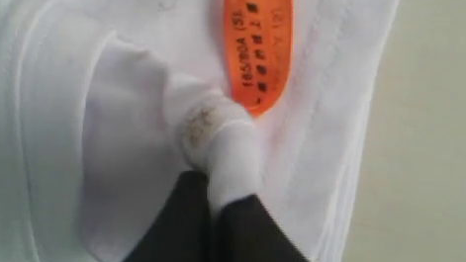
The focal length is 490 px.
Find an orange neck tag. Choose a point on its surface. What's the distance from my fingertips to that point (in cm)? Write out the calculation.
Where the fingertips would meet: at (208, 204), depth ≈ 12.0 cm
Orange neck tag: at (258, 39), depth ≈ 13.5 cm
Forward = object depth - fingertip depth = 13.5 - 12.0 = 1.5 cm
Right of the fingertips ≈ 1.4 cm
Down from the fingertips ≈ -4.2 cm
Distance = √(forward² + right² + down²) = √(1.5² + 1.4² + (-4.2)²) = 4.7 cm
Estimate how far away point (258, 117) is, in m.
0.14
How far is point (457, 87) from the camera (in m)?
0.14
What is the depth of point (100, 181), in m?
0.14
